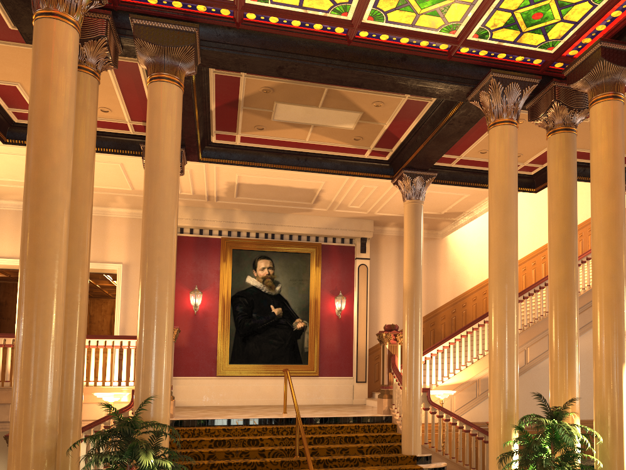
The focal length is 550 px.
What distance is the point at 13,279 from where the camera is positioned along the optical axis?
592 inches

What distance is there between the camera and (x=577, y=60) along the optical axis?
639 centimetres

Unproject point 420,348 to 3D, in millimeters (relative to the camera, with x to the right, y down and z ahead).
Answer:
(1898, 1945, 9225)

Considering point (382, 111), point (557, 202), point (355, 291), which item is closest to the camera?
point (557, 202)

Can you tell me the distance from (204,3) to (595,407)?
235 inches

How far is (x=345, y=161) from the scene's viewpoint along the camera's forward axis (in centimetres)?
1019

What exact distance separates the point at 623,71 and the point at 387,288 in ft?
30.6

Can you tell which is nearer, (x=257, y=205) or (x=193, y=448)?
(x=193, y=448)

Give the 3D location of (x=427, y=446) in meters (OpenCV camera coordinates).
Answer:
(2.03, 3.63, 8.90)

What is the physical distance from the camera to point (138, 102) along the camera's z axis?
853cm

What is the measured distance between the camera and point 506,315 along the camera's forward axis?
244 inches

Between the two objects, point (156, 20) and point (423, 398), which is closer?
point (156, 20)

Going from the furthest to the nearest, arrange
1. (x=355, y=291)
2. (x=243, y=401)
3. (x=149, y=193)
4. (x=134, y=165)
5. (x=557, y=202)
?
(x=355, y=291), (x=243, y=401), (x=134, y=165), (x=557, y=202), (x=149, y=193)

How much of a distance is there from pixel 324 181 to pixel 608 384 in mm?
7501

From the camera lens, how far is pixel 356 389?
13.6 meters

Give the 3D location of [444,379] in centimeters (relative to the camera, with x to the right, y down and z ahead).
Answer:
(267, 286, 1052)

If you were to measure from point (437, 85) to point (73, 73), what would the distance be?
13.4 feet

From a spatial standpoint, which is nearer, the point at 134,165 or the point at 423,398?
the point at 423,398

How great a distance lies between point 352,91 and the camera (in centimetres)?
792

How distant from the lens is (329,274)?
14332mm

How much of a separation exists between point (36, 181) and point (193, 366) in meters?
9.09

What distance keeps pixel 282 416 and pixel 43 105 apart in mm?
6709

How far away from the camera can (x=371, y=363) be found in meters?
14.2
